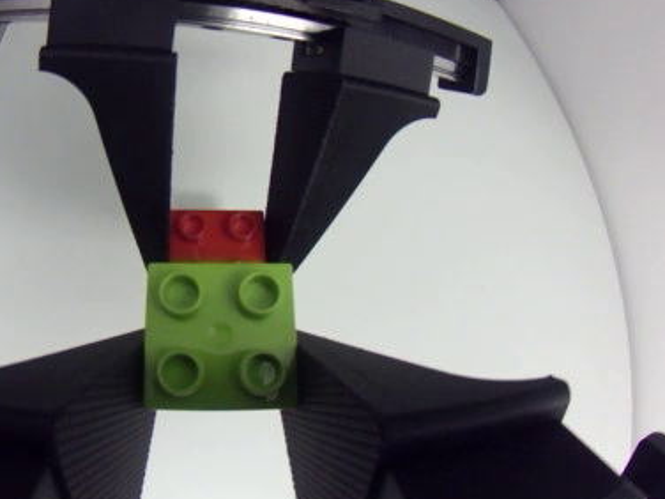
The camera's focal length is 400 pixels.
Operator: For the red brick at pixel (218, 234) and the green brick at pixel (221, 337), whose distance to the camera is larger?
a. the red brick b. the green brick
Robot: a. the red brick
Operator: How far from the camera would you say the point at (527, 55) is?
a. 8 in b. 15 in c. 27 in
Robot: c. 27 in
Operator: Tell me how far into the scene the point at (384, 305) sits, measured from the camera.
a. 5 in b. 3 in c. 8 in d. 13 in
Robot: d. 13 in
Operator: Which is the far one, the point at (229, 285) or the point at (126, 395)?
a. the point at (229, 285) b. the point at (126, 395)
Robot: a. the point at (229, 285)
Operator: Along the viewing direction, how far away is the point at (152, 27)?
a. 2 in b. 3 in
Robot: b. 3 in
